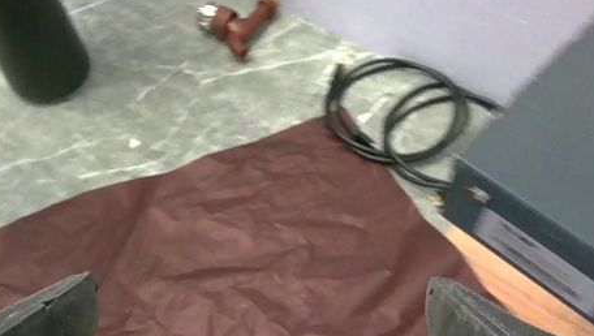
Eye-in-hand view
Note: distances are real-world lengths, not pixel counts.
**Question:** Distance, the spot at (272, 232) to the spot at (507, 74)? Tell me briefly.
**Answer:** About 293 millimetres.

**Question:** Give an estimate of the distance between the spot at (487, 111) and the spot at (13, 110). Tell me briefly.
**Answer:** 540 millimetres or so.

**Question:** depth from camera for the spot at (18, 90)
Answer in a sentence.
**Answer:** I'd say 653 millimetres.

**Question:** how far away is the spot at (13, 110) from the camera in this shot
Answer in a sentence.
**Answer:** The spot at (13, 110) sits about 659 millimetres away.

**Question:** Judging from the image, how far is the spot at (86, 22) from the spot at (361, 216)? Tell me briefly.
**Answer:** Around 458 millimetres, point to point.

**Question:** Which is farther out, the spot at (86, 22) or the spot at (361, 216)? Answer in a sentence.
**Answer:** My answer is the spot at (86, 22).

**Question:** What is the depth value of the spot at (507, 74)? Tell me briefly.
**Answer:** Maybe 599 millimetres.

